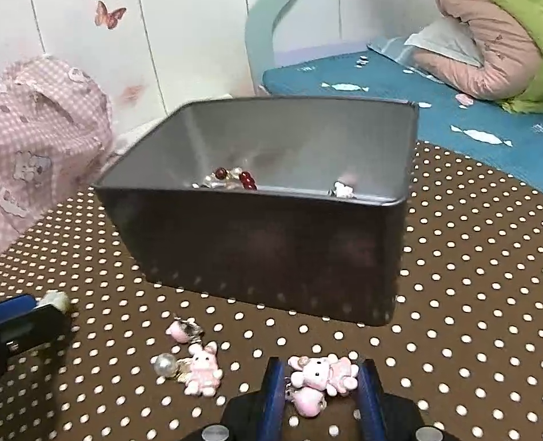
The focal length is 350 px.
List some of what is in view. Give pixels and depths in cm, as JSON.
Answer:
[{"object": "pink bunny charm", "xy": [320, 375], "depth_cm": 12.4}, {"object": "grey tin box", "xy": [263, 229], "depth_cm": 13.4}]

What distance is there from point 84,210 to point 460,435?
31.3 centimetres

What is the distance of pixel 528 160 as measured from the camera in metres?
0.706

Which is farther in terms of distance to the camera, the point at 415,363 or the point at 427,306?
the point at 427,306

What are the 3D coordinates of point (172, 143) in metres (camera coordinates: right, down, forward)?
(-0.062, -0.050, 0.213)

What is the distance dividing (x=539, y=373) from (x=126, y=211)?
204 millimetres

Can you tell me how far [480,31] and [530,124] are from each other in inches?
14.02

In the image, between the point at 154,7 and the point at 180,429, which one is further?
the point at 154,7

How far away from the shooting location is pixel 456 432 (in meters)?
0.103

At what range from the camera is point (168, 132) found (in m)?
0.208

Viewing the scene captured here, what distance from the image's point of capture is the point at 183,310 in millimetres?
178

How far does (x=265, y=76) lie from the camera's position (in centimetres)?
137.1

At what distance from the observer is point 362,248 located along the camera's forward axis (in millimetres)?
122

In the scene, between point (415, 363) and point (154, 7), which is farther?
point (154, 7)

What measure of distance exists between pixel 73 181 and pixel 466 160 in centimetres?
104.9

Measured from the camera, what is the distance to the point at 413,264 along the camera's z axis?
0.564ft

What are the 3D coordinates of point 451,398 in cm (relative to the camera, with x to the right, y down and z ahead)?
(7.1, 7.0, 11.4)

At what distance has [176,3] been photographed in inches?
44.85
